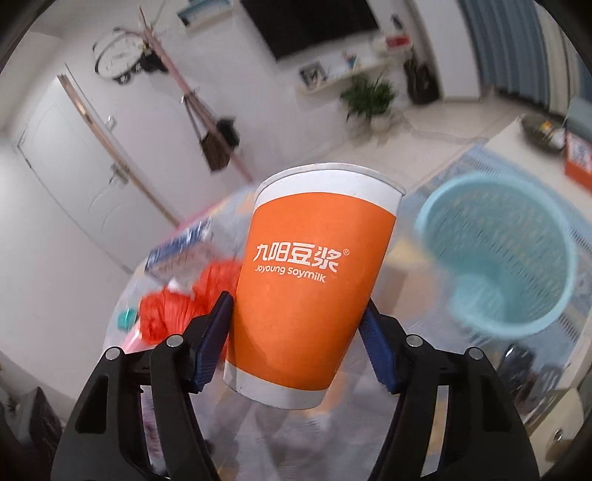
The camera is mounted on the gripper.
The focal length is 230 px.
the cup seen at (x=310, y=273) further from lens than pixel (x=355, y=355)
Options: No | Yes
No
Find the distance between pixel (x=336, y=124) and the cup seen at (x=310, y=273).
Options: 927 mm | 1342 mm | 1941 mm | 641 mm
1941 mm
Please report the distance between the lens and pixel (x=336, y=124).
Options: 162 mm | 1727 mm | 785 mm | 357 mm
1727 mm
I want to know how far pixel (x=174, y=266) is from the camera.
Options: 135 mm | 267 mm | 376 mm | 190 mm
267 mm
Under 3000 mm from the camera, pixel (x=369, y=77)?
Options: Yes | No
Yes
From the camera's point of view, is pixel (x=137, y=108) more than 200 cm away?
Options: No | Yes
No
